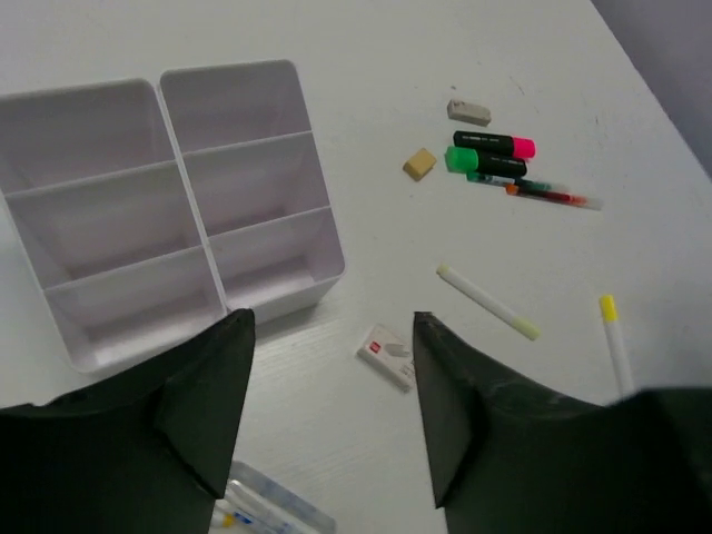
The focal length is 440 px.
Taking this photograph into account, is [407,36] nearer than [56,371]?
No

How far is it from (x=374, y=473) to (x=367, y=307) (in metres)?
0.139

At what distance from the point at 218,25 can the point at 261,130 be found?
20.8 cm

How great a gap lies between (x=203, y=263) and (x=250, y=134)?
0.394 feet

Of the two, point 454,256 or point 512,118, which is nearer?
point 454,256

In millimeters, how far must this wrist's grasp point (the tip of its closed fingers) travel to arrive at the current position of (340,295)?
248

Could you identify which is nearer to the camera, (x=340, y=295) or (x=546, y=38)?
(x=340, y=295)

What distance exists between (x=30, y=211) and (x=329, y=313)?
229 mm

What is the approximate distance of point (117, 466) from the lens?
6.2 cm

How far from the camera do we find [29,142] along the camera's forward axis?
10.39 inches

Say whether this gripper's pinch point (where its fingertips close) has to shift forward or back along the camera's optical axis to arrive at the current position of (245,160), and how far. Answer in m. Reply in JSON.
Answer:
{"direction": "forward", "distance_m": 0.159}

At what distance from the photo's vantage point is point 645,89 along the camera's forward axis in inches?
27.24

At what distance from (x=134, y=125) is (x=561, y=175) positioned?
0.491m

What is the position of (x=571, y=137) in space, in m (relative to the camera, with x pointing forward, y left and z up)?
(0.586, -0.303, 0.181)

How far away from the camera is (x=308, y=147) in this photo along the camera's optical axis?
32.3 cm

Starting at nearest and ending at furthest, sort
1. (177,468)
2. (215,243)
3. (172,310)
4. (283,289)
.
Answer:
(177,468) < (215,243) < (172,310) < (283,289)

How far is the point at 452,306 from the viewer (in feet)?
1.408

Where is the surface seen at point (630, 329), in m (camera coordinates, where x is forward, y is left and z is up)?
(0.490, -0.320, -0.066)

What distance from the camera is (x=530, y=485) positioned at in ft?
0.190

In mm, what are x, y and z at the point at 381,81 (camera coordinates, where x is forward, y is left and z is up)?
(514, -39, 224)

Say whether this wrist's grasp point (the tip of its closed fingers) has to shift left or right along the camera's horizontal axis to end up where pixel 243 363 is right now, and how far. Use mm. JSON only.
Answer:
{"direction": "left", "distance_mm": 27}

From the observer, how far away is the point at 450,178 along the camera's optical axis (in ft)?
1.609

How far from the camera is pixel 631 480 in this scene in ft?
0.131

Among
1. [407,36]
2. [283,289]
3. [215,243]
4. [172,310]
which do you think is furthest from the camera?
[407,36]

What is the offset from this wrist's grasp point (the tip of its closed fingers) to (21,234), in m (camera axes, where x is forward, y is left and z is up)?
(0.092, 0.177, 0.038)

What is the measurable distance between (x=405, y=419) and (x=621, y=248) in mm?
365

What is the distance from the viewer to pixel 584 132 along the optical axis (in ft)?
1.966
